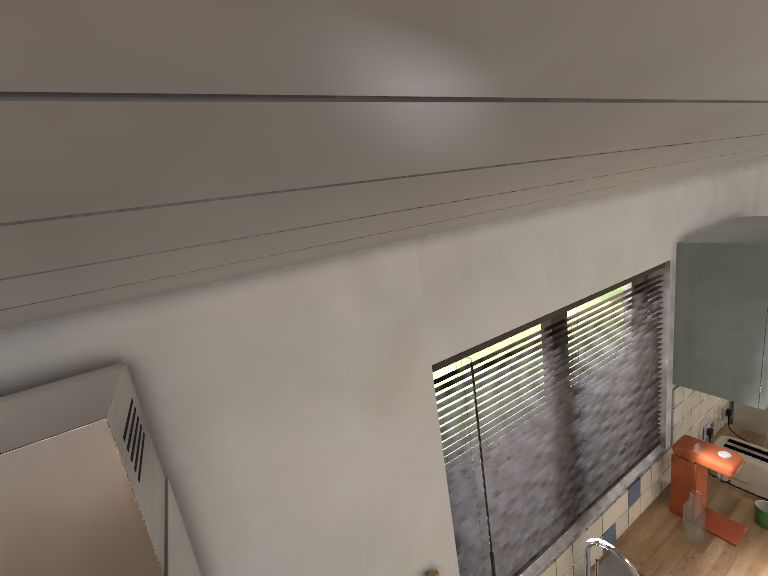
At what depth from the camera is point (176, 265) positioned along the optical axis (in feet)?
1.585

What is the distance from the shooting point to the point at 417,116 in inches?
10.73

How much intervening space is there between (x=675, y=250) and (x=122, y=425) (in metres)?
2.101

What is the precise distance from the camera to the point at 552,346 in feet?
4.323

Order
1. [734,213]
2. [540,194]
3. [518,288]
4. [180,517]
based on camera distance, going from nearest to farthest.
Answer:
[180,517], [540,194], [518,288], [734,213]

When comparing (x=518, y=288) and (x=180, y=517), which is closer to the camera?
(x=180, y=517)

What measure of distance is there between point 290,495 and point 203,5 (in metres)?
0.902

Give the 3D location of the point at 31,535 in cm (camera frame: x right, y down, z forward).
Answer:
(-39.6, 27.8, 40.5)

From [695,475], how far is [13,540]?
7.537 feet

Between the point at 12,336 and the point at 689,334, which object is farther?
the point at 689,334

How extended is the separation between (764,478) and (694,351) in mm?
731

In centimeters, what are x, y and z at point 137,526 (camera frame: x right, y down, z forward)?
(-31.3, 30.3, 45.8)

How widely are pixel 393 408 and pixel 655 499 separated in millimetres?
1839

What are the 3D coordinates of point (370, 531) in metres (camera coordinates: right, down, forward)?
(-0.035, 0.638, 0.944)

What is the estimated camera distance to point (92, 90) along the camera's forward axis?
15.8cm

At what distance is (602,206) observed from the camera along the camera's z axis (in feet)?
4.327

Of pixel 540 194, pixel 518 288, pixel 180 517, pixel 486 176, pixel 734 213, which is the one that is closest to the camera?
pixel 486 176

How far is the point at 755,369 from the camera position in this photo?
1531mm

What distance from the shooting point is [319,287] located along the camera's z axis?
31.20 inches

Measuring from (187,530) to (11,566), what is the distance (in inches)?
13.99

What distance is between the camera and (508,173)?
53.6 centimetres

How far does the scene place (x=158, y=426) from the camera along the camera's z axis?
2.175 ft

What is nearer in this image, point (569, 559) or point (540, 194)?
point (540, 194)
